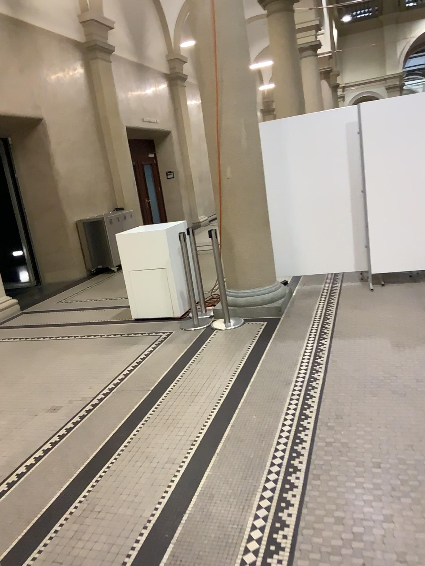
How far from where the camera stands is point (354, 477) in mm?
2221

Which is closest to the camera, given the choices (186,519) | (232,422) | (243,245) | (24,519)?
(186,519)

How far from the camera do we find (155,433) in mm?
2865

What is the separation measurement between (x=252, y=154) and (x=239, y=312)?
5.20 feet

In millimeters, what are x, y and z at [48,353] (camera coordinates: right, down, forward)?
(-1580, 748, 4578)

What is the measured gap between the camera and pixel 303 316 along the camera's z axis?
4.59 meters

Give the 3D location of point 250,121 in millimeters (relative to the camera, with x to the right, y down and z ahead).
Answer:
(372, -1497, 4543)

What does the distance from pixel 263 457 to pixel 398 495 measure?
0.68 metres

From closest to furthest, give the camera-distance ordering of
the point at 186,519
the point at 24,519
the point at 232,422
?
the point at 186,519
the point at 24,519
the point at 232,422

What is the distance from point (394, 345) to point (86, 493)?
95.9 inches

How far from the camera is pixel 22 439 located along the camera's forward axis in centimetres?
301

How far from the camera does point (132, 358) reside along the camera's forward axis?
4.12 m

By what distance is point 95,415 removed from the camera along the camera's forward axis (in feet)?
10.5

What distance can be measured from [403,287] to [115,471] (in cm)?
365

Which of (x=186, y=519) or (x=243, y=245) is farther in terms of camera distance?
(x=243, y=245)

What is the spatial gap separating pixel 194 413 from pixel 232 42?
130 inches

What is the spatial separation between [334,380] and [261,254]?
6.00ft

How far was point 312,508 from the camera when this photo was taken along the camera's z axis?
207 cm

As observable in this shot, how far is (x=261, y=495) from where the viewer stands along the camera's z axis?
219 cm

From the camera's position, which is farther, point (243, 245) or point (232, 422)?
point (243, 245)

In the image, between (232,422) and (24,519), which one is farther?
(232,422)

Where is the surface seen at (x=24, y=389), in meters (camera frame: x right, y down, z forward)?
(-1.52, 0.91, 3.83)

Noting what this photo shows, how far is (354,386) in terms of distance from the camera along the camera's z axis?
3.07m
